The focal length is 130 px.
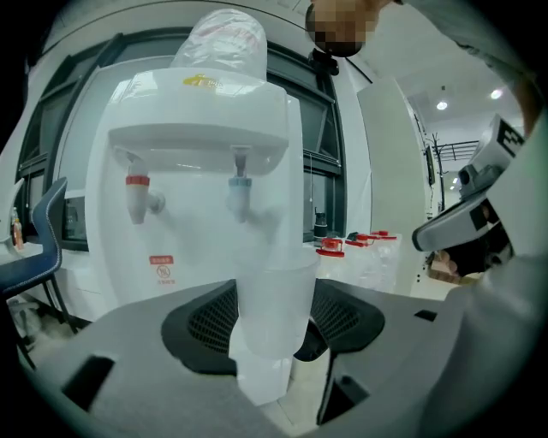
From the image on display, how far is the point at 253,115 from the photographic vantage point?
141 mm

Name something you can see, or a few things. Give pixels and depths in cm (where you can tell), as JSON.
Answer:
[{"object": "upright clear cup", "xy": [274, 312]}, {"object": "dispenser", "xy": [198, 112], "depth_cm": 11.3}]

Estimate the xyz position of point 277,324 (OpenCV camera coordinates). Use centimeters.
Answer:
(0.3, 6.9, 6.8)

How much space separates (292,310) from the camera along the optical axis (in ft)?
0.224

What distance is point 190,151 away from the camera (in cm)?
13.5

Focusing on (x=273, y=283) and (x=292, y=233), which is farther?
(x=292, y=233)

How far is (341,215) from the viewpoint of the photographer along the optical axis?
1.181 metres

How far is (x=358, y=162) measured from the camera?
1.000 m

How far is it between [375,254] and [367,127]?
1.079 m

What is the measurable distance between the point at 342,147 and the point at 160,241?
148.5 cm

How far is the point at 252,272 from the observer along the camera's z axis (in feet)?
0.217

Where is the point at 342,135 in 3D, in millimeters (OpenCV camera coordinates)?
(712, -843, 1102)

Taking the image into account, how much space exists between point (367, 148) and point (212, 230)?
1318 mm

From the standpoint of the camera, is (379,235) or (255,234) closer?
(255,234)

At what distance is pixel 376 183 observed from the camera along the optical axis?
87.2 centimetres

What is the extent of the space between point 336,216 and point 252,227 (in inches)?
48.95

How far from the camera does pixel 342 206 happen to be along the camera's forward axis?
116.8 cm

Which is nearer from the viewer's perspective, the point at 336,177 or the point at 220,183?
the point at 220,183
